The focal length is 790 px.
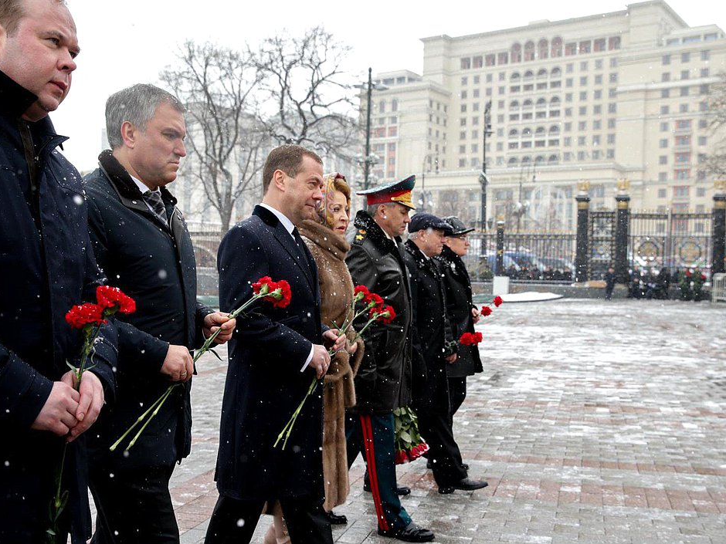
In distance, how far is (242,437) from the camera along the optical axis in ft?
11.0

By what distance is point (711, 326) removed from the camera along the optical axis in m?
22.0

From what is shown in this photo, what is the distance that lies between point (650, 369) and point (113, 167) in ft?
37.9

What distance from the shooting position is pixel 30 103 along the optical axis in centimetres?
206

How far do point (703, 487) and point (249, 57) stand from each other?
26.9 metres

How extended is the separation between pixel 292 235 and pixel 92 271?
4.69 ft

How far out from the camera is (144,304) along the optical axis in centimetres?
297

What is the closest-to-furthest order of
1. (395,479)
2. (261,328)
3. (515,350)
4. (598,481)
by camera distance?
(261,328) → (395,479) → (598,481) → (515,350)

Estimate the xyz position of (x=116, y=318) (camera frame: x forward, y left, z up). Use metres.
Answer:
(2.86, 0.89, -0.17)

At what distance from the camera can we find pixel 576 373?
40.8 ft

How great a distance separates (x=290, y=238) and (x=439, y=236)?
8.44 feet

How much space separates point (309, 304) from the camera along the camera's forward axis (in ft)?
11.9

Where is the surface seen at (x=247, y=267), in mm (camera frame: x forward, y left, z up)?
(3462, 508, 21)

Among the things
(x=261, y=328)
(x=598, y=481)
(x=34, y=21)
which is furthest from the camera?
(x=598, y=481)

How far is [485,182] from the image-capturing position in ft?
122

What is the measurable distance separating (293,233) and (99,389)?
1767 millimetres

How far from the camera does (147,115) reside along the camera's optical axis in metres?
3.13

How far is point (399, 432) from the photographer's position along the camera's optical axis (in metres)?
5.33

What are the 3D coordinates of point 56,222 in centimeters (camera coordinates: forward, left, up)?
(209, 81, 13)

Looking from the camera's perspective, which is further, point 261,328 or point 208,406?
point 208,406

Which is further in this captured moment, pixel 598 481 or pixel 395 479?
pixel 598 481

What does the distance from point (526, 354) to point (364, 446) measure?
34.2ft
